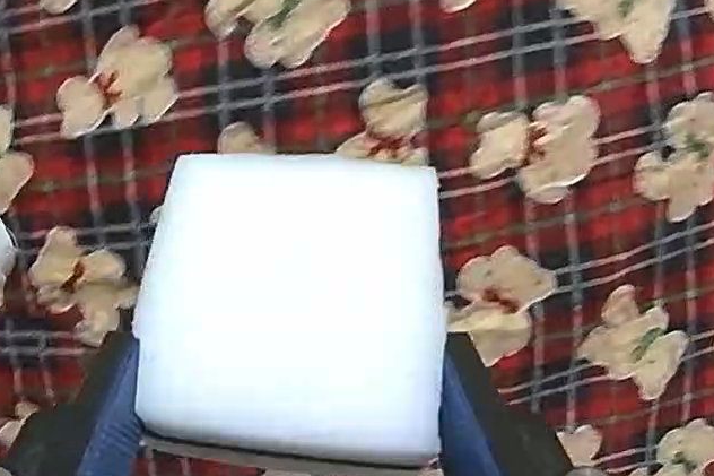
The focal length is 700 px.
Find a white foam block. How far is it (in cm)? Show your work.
Location: (289, 311)
Endpoints: (141, 296), (444, 316)
Size in the image = √((444 - 141)² + (316 - 296)²) = 304 px
Physical size ≈ 5.3 cm
Distance = focal length · physical size / size in the image = 700 · 5.3 / 304 = 12.2 cm
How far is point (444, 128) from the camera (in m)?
0.373
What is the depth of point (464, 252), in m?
0.379
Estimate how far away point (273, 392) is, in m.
0.107
